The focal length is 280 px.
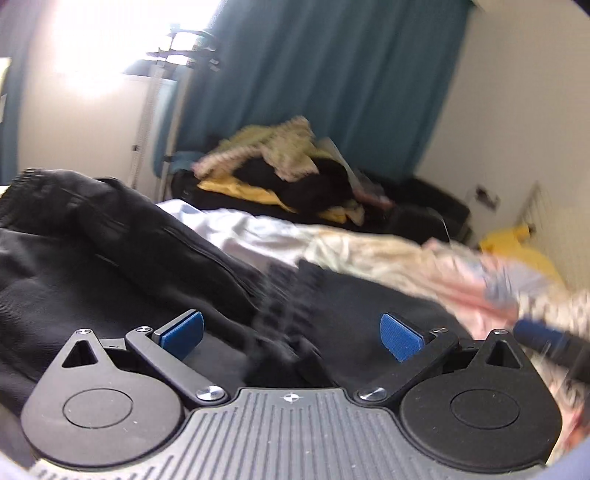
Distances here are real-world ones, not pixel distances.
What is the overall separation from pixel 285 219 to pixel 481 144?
1.34 metres

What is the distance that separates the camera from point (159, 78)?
84.2 centimetres

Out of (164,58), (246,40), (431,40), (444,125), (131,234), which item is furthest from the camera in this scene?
(444,125)

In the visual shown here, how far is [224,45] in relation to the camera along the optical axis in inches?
41.09

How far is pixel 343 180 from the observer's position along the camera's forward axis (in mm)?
1215

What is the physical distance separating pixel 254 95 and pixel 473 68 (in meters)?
1.54

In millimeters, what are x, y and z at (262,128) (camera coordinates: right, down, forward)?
(-142, -563, 1225)

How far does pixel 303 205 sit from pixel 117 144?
1.02 metres

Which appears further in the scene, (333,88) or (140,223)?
(333,88)

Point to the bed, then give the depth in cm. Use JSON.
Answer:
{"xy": [368, 251], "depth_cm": 53.1}

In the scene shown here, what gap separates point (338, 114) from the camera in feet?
4.71

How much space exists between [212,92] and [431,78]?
4.674 feet

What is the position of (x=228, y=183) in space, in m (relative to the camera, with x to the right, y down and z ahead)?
(-0.256, -0.255, 1.068)

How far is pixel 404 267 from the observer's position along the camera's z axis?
528 mm

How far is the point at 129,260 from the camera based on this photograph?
0.23 meters

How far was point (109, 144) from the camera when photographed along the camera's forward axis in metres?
1.14

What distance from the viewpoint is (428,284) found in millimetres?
508

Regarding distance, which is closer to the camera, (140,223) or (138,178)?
(140,223)
